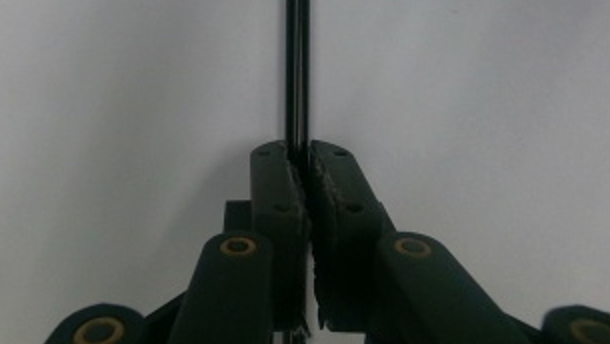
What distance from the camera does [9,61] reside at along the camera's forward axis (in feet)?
0.350

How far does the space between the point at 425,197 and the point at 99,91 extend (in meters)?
0.089

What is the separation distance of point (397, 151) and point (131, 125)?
6.9 cm

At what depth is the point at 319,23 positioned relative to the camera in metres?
0.110

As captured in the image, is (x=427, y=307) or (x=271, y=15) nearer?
(x=427, y=307)

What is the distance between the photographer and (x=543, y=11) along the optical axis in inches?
4.46

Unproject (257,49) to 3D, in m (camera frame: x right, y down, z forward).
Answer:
(-0.012, -0.032, 0.110)

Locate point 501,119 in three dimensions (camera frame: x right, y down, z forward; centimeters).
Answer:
(4.9, -1.4, 11.5)

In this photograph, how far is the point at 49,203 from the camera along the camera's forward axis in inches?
4.34

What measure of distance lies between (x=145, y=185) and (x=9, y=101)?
1.71 inches

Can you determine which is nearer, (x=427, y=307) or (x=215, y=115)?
(x=427, y=307)

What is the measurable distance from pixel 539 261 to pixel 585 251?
1.2 cm

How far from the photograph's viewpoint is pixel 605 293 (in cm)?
12.0

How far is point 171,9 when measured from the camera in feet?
0.354

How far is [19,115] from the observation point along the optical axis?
0.108 m

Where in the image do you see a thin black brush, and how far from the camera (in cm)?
(297, 39), 10.9 cm

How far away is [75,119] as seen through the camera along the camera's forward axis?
0.109m

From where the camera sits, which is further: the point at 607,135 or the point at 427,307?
the point at 607,135
